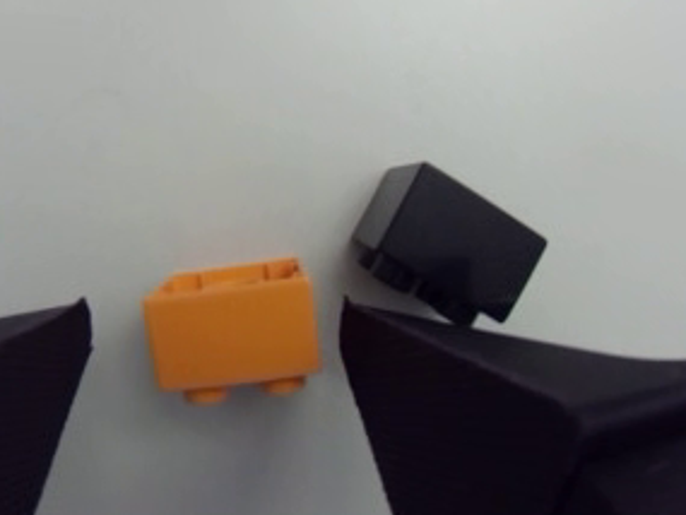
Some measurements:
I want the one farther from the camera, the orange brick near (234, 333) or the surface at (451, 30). The surface at (451, 30)
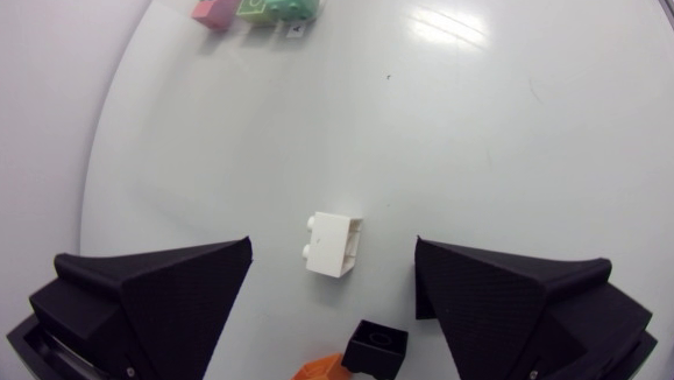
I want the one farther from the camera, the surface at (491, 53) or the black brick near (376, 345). The surface at (491, 53)
